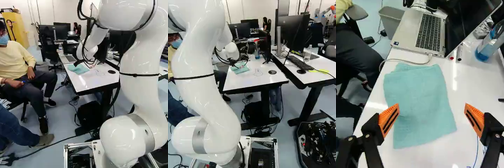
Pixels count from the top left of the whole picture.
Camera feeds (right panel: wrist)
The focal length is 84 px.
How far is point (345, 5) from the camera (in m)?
0.441
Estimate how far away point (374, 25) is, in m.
1.452
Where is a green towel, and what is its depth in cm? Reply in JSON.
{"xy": [418, 98], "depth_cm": 24.0}
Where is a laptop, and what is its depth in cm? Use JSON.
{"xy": [429, 33], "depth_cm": 39.7}
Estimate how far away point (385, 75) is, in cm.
26.5
